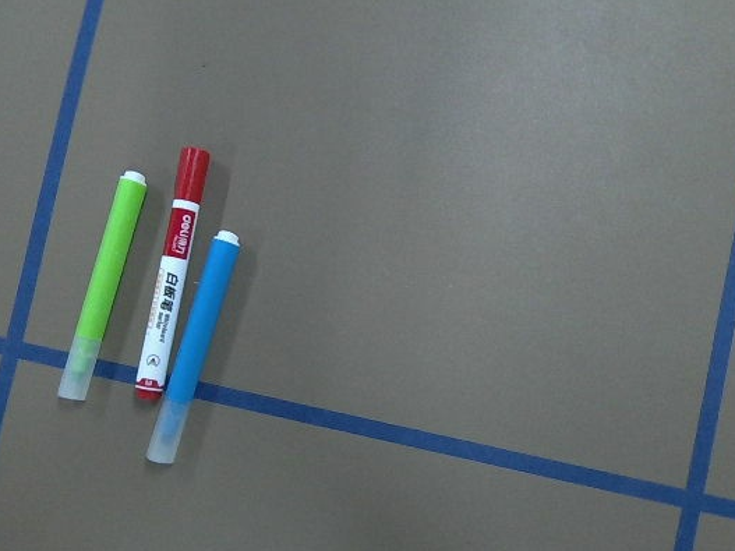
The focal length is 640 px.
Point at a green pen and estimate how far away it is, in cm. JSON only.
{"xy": [131, 184], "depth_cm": 36.7}
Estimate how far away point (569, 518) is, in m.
0.356
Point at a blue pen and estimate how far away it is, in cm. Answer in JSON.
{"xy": [225, 247], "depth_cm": 36.1}
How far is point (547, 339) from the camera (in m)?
0.363
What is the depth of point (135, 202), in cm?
36.9
